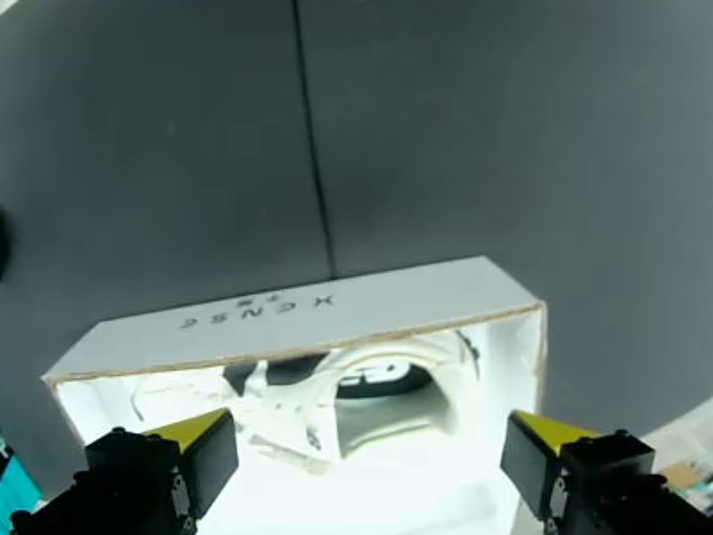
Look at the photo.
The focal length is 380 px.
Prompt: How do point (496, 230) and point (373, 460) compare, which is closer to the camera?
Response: Point (373, 460)

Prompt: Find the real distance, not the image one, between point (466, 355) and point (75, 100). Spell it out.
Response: Fifteen inches

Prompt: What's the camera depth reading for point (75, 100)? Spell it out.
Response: Ten inches

